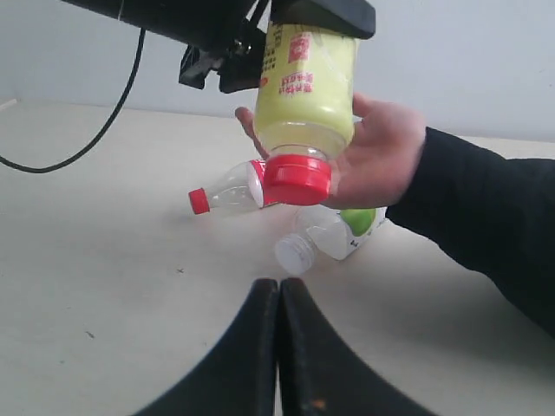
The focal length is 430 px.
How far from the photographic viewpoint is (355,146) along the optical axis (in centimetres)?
33.3

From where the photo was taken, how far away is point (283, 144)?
239 millimetres

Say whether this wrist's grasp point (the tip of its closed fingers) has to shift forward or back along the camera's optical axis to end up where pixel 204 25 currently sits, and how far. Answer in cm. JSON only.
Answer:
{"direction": "forward", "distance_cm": 15.1}

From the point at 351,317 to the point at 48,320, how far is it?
30.5 cm

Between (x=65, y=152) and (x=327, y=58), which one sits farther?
(x=65, y=152)

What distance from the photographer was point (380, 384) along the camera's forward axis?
7.0 cm

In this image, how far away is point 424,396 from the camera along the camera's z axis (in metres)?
0.341

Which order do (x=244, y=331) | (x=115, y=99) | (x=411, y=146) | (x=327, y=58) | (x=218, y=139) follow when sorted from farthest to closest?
(x=115, y=99)
(x=218, y=139)
(x=411, y=146)
(x=327, y=58)
(x=244, y=331)

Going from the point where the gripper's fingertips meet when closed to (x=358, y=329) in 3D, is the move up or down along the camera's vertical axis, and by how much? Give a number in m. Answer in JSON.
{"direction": "down", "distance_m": 0.096}

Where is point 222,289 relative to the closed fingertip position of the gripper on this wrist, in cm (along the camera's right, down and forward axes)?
(-5.7, 7.2, 33.3)

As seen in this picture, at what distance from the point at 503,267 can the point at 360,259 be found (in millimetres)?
183

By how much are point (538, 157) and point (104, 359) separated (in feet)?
2.012

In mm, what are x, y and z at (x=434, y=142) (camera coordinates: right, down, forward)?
(114, -35, 311)

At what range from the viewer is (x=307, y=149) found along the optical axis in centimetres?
23.8

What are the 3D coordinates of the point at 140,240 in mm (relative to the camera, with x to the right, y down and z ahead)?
(-170, 61, 535)

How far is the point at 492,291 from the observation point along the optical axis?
1.379 feet

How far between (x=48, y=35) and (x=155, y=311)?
0.686 meters

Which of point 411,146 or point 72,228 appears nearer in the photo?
point 411,146

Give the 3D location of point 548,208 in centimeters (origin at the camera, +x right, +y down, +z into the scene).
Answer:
(17.8, 1.1, 28.3)

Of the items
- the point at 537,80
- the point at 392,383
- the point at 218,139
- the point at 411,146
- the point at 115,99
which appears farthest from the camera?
the point at 115,99

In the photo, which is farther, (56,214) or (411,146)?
(56,214)

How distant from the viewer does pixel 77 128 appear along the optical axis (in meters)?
0.833

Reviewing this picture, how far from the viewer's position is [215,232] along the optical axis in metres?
0.533

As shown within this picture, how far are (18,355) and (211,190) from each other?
0.270 m

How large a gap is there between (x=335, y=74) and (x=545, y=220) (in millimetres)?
173

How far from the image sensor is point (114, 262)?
505 millimetres

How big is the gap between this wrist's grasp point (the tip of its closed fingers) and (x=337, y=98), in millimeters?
140
